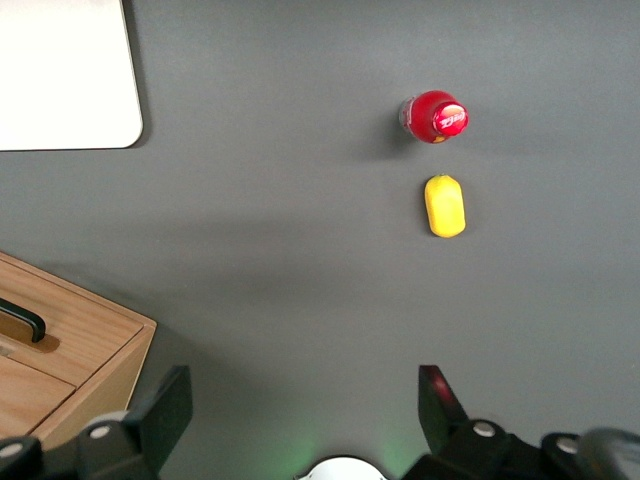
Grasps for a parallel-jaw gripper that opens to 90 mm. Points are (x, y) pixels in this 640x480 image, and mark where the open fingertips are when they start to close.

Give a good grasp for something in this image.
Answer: [[417, 208], [466, 199]]

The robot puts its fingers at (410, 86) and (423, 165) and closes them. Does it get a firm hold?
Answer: No

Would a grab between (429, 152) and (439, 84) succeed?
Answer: Yes

